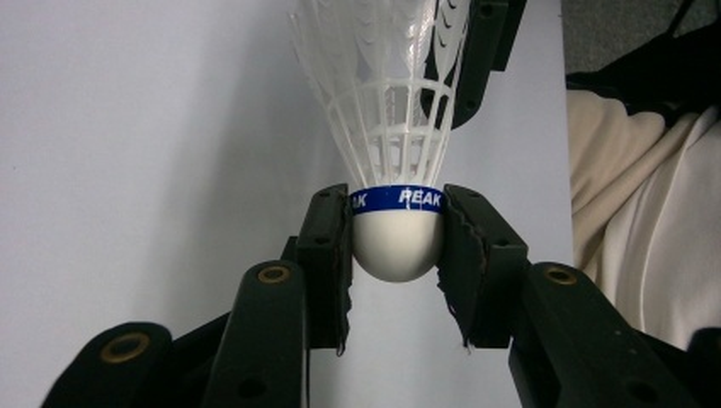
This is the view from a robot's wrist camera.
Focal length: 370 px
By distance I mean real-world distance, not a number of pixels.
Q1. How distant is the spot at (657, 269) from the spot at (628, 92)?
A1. 18.7cm

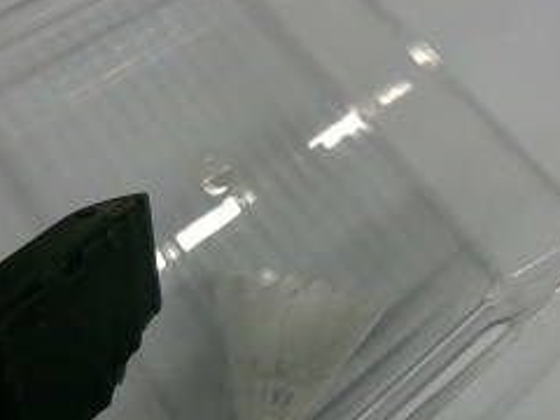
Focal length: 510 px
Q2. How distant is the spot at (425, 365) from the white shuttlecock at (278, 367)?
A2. 6.3cm

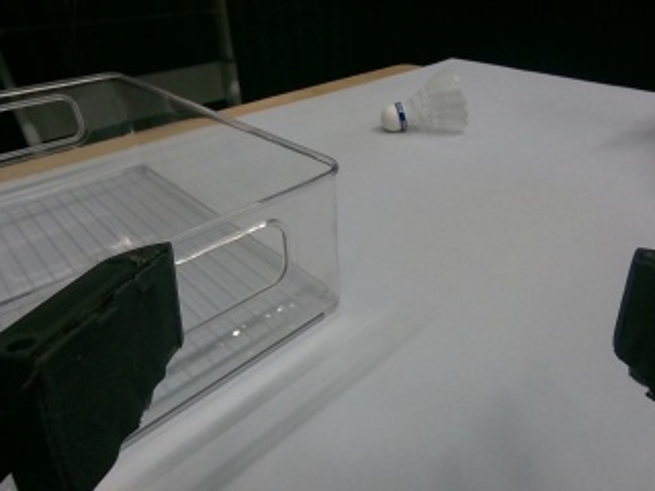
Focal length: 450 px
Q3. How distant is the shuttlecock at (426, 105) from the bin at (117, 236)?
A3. 30.7cm

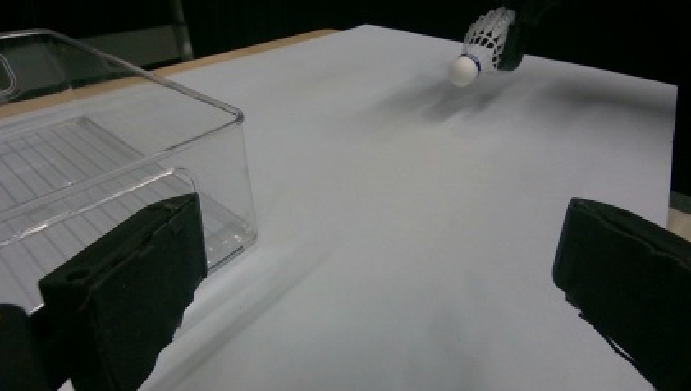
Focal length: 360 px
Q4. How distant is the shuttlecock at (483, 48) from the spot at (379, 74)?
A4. 15.8cm

